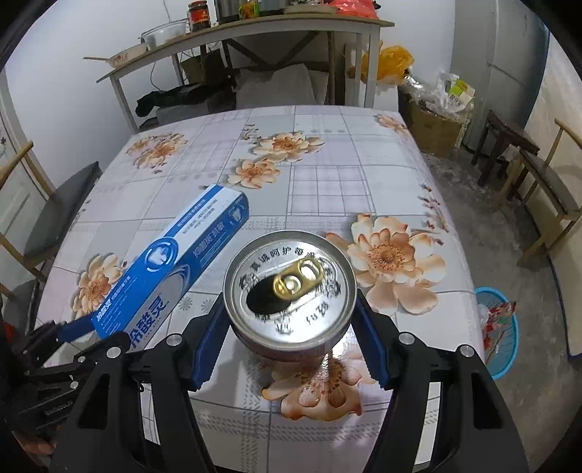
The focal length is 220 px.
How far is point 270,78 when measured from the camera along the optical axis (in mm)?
1010

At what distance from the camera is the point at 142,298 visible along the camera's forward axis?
0.152m

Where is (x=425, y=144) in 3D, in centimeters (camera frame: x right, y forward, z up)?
(85.1, 109.9, 59.5)

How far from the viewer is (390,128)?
368 mm

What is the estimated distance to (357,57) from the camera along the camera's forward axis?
0.835m

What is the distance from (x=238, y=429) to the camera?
0.390 ft

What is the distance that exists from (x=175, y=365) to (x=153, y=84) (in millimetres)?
1598

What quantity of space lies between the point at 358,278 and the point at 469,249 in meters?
0.884

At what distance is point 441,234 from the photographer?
212 millimetres

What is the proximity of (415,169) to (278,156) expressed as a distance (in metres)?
0.209

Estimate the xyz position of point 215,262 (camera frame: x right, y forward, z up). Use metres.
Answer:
(-0.072, 0.213, -0.022)

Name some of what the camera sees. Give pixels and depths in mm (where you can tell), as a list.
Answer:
- toothpaste box (175,269): 174 mm
- can (289,287): 100 mm
- blue basket (500,331)

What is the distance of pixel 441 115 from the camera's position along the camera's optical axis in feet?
3.018

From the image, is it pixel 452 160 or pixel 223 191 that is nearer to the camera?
pixel 223 191

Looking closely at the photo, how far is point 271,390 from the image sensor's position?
0.456ft

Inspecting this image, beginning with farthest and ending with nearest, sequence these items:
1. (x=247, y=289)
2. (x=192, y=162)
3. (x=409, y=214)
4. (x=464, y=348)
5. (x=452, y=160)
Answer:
(x=452, y=160) → (x=192, y=162) → (x=409, y=214) → (x=247, y=289) → (x=464, y=348)

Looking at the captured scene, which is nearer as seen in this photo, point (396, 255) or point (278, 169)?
point (396, 255)

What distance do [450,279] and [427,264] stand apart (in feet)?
0.101
